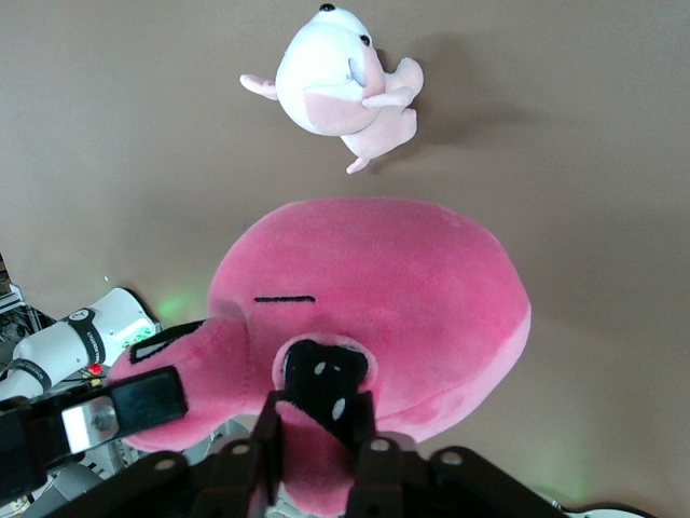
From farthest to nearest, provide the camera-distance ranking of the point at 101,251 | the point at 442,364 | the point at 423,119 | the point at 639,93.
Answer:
the point at 101,251 → the point at 423,119 → the point at 639,93 → the point at 442,364

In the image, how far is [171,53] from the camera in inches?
25.72

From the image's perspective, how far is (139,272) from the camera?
945mm

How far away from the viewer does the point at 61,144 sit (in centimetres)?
90.7

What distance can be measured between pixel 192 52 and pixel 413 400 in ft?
2.143

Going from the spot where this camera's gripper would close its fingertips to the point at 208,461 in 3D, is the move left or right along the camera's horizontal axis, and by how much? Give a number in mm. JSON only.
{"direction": "left", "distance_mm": 29}

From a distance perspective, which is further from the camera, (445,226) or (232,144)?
(232,144)

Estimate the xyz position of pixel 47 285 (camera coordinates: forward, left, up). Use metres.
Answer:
(1.234, 0.895, -0.074)

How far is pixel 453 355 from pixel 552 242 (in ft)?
1.210

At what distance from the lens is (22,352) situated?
2.697ft

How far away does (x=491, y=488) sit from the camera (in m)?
0.096

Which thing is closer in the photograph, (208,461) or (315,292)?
(208,461)

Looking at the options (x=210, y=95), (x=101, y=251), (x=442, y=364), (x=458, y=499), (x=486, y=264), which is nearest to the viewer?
(x=458, y=499)

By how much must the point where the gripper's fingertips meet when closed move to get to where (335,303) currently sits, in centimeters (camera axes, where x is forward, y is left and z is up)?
(1.2, -0.6, 4.2)

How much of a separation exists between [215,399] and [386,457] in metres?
0.099

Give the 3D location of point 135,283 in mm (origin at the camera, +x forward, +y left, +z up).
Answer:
(975, 498, -53)

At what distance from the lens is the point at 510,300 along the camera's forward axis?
0.185 metres

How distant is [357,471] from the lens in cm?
10.5

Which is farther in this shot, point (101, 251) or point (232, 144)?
point (101, 251)

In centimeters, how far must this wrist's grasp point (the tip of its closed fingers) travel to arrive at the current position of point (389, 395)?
2.8

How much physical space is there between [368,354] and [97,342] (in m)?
0.936

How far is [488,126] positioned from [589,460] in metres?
0.462

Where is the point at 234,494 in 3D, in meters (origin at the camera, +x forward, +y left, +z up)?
(0.090, 0.025, -0.051)

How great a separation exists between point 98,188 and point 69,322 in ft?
0.967

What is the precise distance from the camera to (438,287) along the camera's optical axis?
176 millimetres

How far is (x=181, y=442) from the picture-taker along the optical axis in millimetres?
183

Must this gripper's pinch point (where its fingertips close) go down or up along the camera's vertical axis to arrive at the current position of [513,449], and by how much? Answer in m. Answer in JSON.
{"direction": "down", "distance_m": 0.220}
